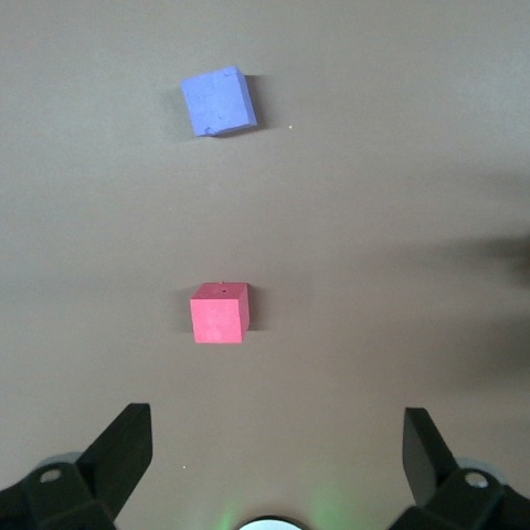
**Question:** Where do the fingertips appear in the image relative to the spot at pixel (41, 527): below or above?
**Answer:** Above

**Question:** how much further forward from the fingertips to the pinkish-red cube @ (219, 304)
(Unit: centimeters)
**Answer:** 35.6 cm

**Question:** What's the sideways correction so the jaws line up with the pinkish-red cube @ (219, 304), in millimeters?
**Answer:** Left: 94 mm

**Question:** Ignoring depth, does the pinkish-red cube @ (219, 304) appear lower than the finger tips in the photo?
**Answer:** No

